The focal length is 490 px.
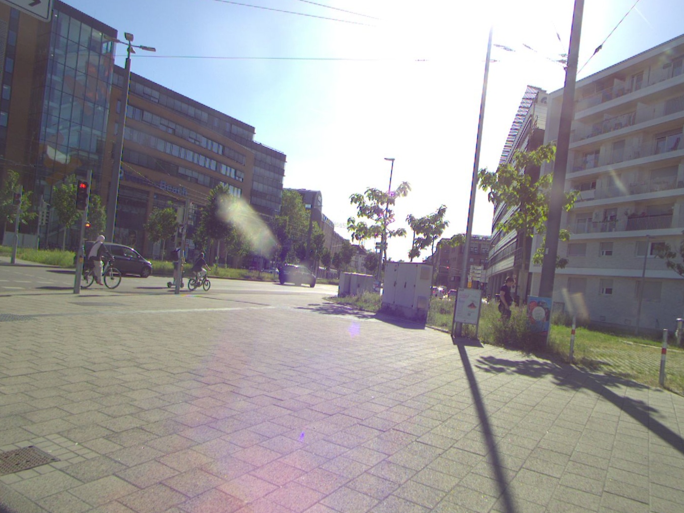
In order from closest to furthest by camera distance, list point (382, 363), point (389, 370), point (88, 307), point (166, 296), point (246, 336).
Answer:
point (389, 370) → point (382, 363) → point (246, 336) → point (88, 307) → point (166, 296)

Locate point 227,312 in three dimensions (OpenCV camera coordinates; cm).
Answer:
(-309, 146, 1323)

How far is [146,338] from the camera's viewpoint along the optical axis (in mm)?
7962

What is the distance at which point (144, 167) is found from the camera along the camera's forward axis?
76.6 meters

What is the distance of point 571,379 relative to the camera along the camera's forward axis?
797 centimetres

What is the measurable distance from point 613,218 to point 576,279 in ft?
19.7

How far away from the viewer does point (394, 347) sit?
958 centimetres

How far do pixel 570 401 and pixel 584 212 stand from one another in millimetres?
42588

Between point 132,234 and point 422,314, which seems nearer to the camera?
point 422,314

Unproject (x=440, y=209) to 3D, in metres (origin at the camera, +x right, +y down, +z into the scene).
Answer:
(6.34, -2.85, 31.42)

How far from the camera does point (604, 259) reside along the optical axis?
40600 millimetres

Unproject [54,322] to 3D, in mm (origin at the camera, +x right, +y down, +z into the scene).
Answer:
(-5055, 1122, 8702)

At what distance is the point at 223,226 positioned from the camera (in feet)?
117

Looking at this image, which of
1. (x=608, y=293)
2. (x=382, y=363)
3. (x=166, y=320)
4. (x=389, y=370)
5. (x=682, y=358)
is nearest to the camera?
(x=389, y=370)

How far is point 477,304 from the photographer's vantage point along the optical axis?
12.7 metres

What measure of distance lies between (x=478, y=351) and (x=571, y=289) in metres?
38.7

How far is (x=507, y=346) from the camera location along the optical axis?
1162 centimetres

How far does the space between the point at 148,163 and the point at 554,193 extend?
75354 mm

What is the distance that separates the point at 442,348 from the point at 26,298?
10.0 meters

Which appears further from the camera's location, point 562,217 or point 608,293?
point 608,293

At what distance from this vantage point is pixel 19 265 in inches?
890

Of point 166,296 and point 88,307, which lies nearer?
point 88,307

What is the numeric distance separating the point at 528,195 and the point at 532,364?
6.38 meters
